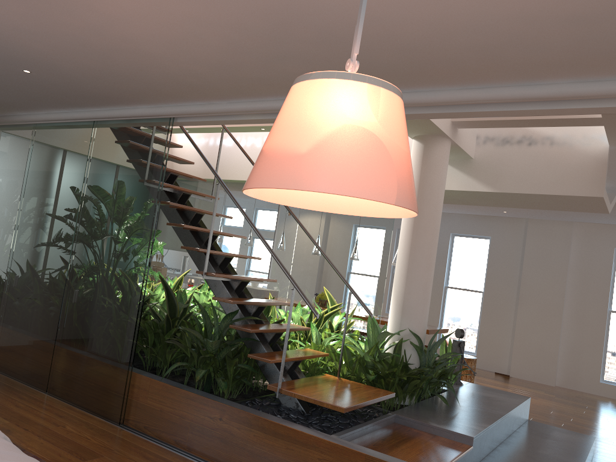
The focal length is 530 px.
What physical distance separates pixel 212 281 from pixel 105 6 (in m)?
2.32

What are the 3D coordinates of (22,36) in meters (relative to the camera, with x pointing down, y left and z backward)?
(-1.06, 1.56, -2.91)

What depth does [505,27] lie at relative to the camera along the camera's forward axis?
204cm

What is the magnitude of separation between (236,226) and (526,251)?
5.19 meters

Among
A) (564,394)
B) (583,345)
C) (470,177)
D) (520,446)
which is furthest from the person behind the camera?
(583,345)

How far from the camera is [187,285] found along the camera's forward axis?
705cm

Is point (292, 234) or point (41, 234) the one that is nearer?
point (41, 234)

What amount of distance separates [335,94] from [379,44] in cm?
152

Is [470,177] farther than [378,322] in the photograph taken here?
No

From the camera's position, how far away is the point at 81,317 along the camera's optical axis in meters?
4.23

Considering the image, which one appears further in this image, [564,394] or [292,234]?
[564,394]

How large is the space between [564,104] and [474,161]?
252cm

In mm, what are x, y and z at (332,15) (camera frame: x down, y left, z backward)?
(-865, -100, -2146)

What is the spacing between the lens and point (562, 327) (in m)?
8.72

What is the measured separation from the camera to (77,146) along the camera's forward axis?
4.57m

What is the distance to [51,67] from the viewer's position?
338 centimetres

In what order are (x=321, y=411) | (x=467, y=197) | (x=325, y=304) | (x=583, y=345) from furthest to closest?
(x=583, y=345), (x=325, y=304), (x=467, y=197), (x=321, y=411)

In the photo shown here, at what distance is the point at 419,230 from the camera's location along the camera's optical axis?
442 centimetres

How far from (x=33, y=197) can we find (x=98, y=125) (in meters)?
1.01

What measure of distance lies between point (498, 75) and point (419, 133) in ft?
6.52

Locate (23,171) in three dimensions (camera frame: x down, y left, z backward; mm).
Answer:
(-560, 2692, -5041)

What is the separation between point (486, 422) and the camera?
402 cm

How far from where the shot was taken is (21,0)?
7.99 feet
